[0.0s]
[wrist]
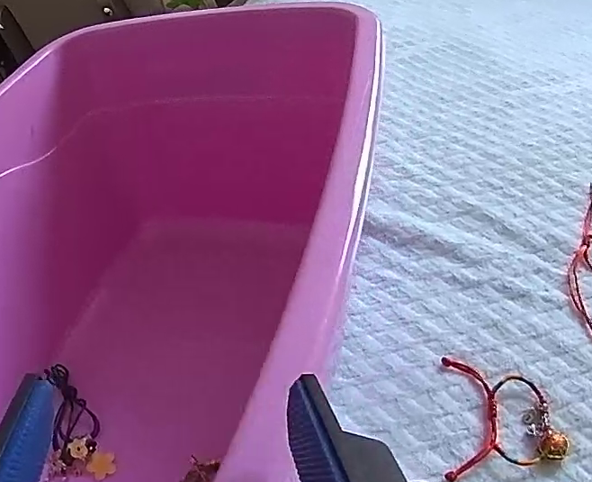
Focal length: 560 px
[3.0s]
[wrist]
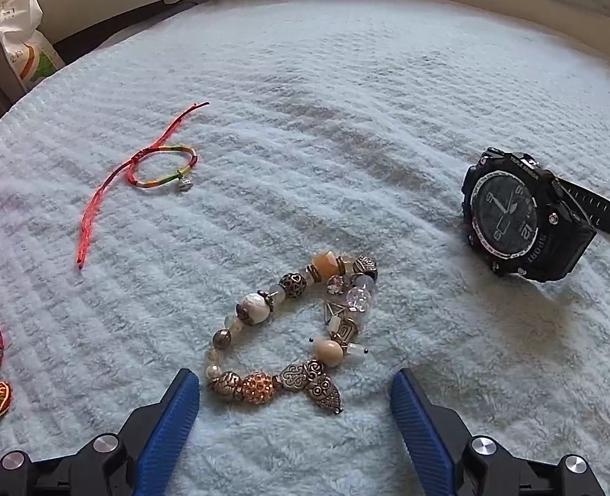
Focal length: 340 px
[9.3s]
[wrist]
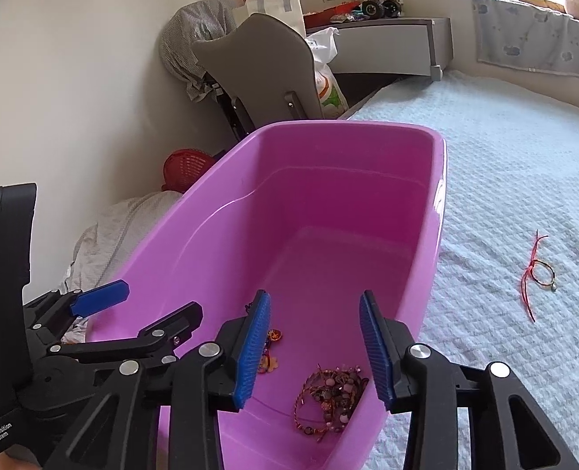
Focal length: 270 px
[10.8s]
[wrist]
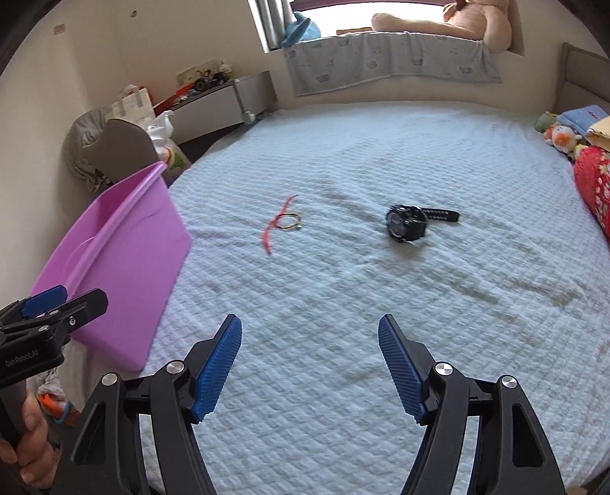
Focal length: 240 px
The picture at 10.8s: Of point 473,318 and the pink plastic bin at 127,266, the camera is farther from the pink plastic bin at 127,266.
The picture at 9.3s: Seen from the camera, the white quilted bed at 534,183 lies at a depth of 0.370 m.
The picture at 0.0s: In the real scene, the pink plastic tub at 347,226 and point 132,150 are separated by 0.294 m, point to point.
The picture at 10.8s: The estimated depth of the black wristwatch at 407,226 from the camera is 0.331 m.
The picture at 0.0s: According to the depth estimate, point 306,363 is 0.151 m from the camera.
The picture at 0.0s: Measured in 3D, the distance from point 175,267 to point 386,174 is 0.205 m.
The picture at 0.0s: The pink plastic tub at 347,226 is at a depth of 0.189 m.
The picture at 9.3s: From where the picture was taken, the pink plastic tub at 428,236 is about 0.160 m away.
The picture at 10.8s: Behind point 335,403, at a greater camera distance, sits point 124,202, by 0.064 m.
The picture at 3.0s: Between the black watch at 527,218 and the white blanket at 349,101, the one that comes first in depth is the black watch.
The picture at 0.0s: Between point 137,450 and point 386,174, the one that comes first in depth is point 137,450.
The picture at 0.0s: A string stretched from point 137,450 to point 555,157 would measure 0.445 m.
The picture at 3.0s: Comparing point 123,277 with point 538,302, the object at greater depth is point 123,277.
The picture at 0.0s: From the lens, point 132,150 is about 0.433 m away.
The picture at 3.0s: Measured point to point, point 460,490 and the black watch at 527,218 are 0.106 m apart.
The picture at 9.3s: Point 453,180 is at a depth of 0.442 m.
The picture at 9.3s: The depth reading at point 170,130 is 1.113 m.
